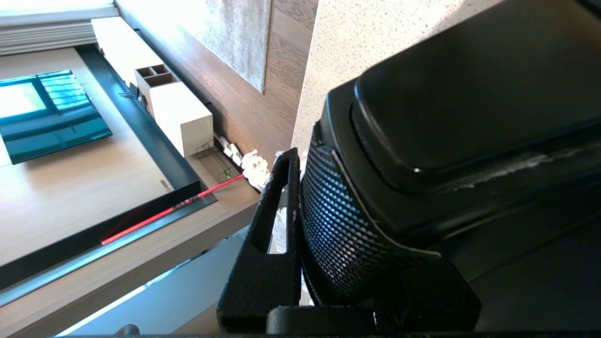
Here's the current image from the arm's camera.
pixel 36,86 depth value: 3.06 metres
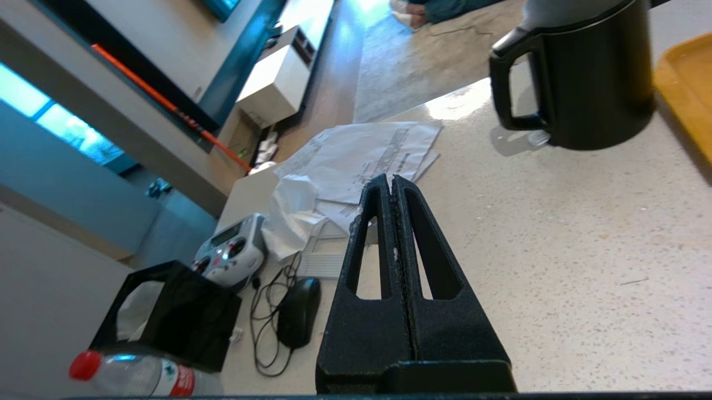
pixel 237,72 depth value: 3.04 metres
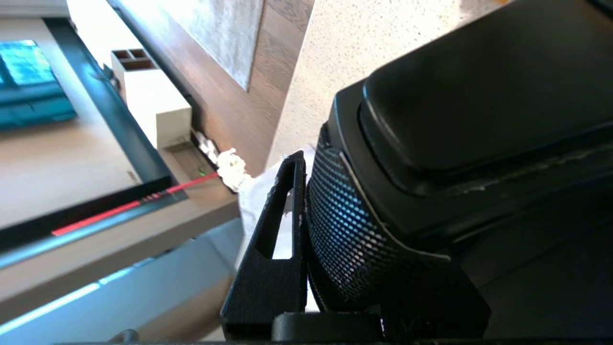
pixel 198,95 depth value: 2.77 metres
